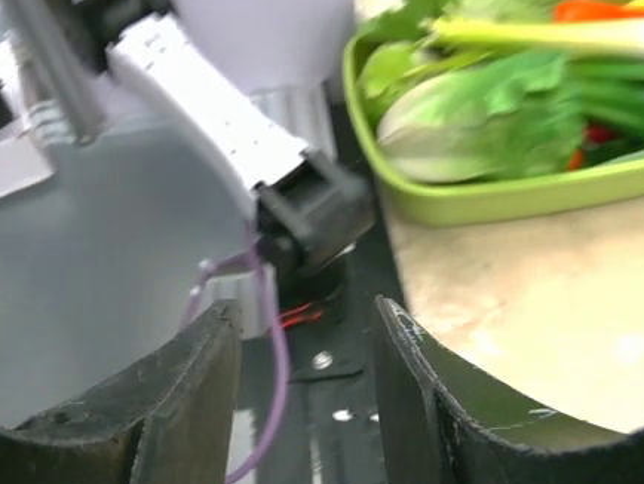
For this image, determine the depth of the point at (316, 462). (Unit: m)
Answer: 0.455 m
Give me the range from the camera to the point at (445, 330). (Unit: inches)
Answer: 20.5 in
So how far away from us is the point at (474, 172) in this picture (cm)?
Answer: 50.5 cm
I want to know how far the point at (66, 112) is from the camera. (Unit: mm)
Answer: 680 mm
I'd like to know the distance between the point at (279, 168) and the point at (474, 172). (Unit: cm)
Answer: 17.2 cm
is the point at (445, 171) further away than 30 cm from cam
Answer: Yes
